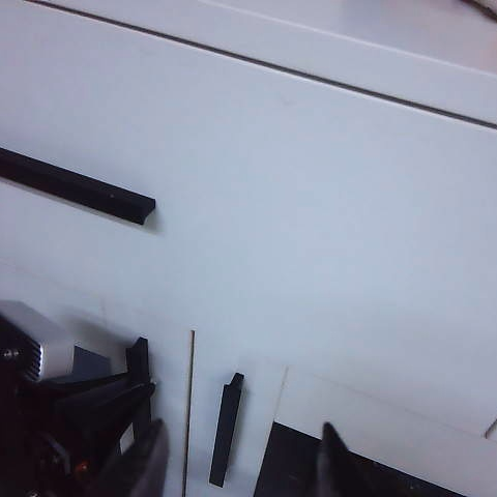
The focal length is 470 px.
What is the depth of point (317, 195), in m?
0.231
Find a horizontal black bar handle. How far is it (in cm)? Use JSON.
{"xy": [75, 186], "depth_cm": 26.2}
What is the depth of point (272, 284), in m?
0.276
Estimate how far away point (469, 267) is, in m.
0.229
